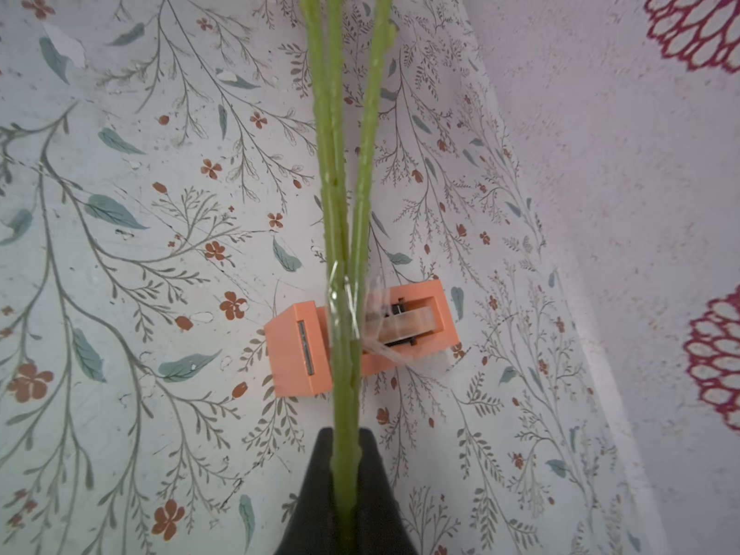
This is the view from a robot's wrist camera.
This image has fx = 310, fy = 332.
dist the tape dispenser located at x=294, y=350 to the point at x=247, y=369 (millimeters): 49
the tape dispenser located at x=294, y=350 observed depth (millimeters): 161
nearer to lens (the point at x=518, y=278 / the point at x=247, y=369): point at x=247, y=369
depth reading for the point at x=44, y=395 (millimeters): 134
closer: the point at x=201, y=155 or the point at x=666, y=338: point at x=201, y=155
